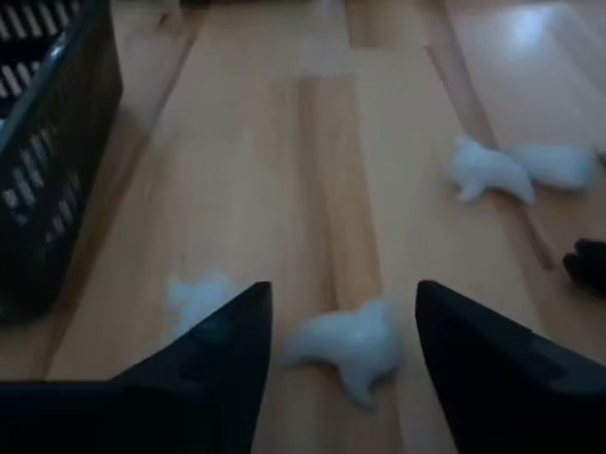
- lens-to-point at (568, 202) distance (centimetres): 15
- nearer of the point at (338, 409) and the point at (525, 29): point at (338, 409)
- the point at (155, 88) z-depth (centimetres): 21
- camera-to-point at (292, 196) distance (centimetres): 15
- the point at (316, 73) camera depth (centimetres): 22
